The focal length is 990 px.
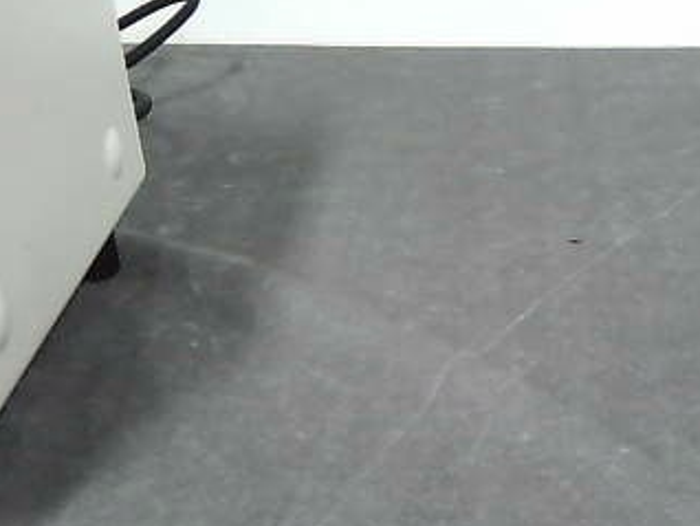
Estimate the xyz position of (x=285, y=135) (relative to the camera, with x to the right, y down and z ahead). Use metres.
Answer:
(-0.035, -0.069, 0.560)

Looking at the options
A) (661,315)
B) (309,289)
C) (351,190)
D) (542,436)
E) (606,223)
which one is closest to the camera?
(542,436)

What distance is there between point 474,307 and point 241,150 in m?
0.20

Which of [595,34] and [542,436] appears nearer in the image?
[542,436]

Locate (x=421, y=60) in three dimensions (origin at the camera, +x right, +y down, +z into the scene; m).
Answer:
(0.048, -0.133, 0.668)

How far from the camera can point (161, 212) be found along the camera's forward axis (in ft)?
1.57

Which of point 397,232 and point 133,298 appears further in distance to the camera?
point 397,232

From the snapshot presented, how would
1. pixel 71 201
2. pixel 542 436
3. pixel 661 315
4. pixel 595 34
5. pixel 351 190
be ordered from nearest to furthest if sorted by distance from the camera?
pixel 542 436 < pixel 71 201 < pixel 661 315 < pixel 351 190 < pixel 595 34

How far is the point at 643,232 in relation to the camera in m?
0.44

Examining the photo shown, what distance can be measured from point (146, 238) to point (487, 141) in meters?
0.19

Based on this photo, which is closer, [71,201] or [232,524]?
[232,524]

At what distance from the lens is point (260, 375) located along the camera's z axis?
1.182 ft

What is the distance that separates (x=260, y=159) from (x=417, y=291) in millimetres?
160

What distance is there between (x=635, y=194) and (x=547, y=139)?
8.1cm

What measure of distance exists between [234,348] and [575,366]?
0.416ft

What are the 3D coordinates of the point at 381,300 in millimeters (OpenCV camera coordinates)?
(13, 15, 402)

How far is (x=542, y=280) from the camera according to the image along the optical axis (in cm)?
41.0

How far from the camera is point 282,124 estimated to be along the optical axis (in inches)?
22.56

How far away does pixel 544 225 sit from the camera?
453mm

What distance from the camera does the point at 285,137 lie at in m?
0.56

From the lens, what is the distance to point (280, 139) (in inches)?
21.79

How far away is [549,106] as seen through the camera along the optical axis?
586 millimetres

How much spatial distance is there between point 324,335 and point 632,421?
12.2 cm
